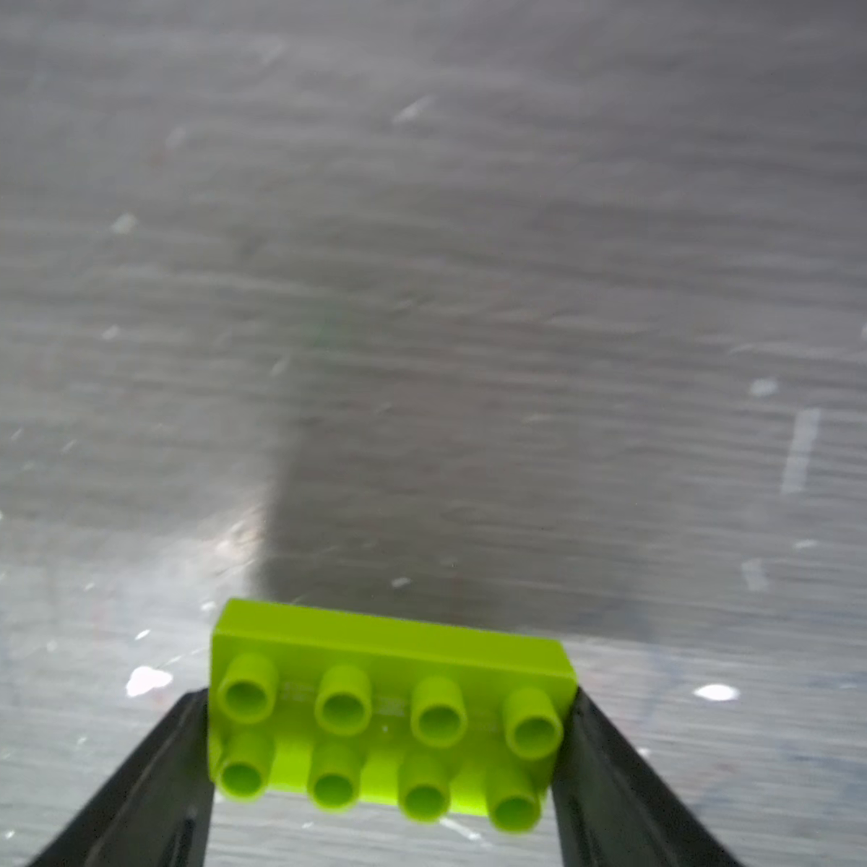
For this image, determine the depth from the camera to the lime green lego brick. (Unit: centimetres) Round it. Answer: about 8cm
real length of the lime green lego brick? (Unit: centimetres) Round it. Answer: about 6cm
